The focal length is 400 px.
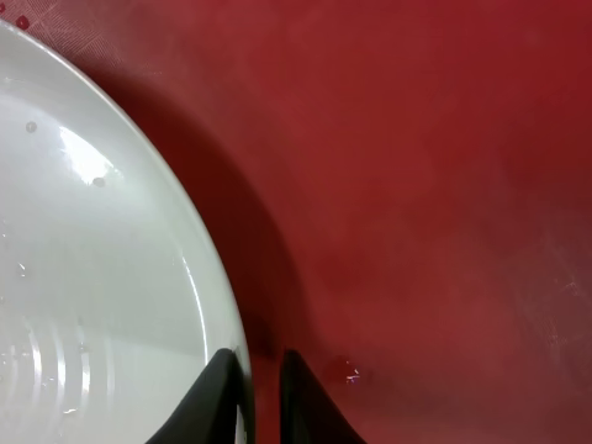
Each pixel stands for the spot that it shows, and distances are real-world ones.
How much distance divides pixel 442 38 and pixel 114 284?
10.1 centimetres

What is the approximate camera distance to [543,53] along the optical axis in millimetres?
95

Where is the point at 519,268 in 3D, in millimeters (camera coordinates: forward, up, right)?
(101, -11, 53)

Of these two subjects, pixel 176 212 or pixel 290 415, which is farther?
pixel 176 212

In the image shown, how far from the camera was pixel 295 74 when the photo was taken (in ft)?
0.315

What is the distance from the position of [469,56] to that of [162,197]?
80 mm

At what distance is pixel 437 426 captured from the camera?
0.350 feet

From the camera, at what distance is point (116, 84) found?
9.6 cm

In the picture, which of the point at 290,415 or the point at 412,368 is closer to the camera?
the point at 290,415

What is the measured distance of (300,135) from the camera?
98mm

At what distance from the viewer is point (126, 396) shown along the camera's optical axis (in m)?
0.105

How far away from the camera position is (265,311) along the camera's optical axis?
0.339 feet

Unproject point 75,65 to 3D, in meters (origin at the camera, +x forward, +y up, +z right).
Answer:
(0.096, 0.040, -0.056)

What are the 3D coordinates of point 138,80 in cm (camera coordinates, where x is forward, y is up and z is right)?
(9.6, 3.5, -3.9)

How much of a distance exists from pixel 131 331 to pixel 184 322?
15 mm

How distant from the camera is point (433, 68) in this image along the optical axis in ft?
0.313

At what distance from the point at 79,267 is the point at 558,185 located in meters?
0.120

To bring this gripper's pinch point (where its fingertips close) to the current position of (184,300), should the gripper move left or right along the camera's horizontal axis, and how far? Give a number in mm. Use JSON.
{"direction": "left", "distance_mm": 20}

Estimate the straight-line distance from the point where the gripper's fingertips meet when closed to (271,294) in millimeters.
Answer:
18

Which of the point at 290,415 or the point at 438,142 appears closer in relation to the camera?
the point at 290,415

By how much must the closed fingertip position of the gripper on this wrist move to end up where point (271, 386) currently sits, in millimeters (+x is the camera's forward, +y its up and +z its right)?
(11, -9, 3)

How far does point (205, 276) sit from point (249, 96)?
4.6 centimetres

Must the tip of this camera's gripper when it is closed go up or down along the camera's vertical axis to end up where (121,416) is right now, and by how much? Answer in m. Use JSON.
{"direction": "down", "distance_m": 0.019}

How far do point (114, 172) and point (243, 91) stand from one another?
0.039m

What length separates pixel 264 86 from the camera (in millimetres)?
96
